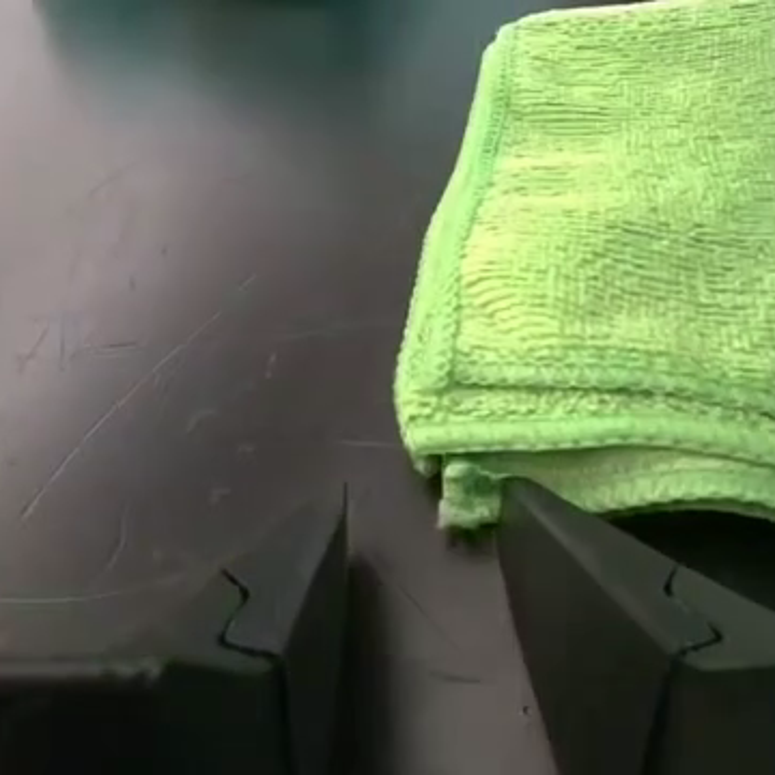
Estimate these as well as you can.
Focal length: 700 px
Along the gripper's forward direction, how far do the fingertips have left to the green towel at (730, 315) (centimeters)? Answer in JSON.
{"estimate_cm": 0.8}
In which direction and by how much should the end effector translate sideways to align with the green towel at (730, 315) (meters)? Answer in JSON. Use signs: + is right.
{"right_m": 0.046}
